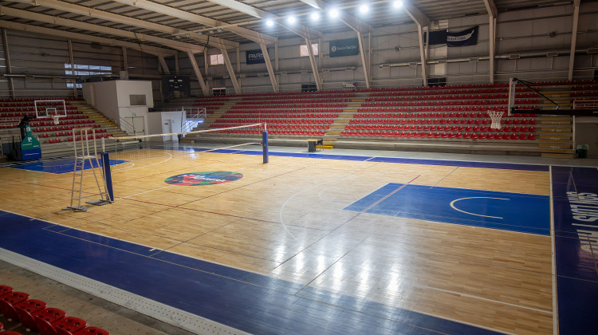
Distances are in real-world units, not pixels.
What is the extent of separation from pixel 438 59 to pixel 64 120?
80.6ft

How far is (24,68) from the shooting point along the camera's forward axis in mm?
25797

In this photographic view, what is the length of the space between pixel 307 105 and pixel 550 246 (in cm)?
2164

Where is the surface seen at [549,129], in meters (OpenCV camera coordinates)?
(12.36, -1.87, 18.53)

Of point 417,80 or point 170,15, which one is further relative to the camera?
point 417,80

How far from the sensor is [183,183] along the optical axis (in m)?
13.0

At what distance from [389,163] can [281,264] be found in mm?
11387

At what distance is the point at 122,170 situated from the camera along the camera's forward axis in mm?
16047

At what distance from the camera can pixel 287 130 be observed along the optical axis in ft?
81.8

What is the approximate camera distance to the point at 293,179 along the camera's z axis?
13344mm

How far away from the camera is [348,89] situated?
1074 inches

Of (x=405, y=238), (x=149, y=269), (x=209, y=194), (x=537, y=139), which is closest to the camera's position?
(x=149, y=269)

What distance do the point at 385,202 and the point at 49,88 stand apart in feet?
90.5

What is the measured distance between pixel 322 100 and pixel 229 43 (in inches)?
369

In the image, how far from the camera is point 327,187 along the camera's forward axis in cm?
1198

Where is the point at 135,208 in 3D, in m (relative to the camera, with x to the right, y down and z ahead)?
(-4.31, 1.08, 9.89)

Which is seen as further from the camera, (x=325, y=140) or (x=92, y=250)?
(x=325, y=140)

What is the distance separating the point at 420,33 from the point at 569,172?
12179mm

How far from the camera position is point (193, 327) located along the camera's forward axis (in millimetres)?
4402

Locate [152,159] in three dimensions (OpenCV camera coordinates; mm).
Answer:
(-7521, -430, 19328)

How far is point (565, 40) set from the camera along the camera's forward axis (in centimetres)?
2056

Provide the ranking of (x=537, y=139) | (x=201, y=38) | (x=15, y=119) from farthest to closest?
(x=201, y=38) > (x=15, y=119) > (x=537, y=139)
